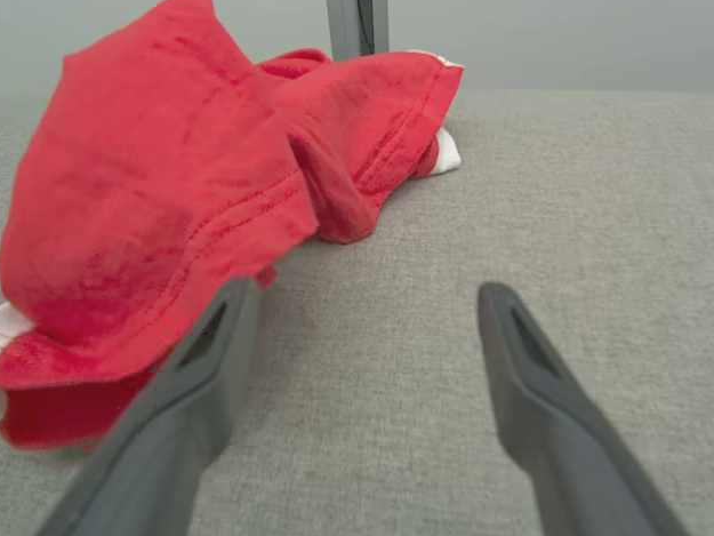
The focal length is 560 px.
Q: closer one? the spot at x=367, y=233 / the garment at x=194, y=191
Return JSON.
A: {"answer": "garment at x=194, y=191"}
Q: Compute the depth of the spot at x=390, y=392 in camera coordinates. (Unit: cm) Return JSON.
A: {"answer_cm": 17.9}
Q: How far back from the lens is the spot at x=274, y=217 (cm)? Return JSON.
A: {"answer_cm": 15.6}
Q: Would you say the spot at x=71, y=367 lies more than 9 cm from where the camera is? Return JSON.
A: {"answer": true}
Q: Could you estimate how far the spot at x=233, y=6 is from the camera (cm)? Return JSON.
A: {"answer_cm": 66.8}
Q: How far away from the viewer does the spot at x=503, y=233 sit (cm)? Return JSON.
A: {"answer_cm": 23.7}
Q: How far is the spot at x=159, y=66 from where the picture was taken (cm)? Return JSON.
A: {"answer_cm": 16.1}
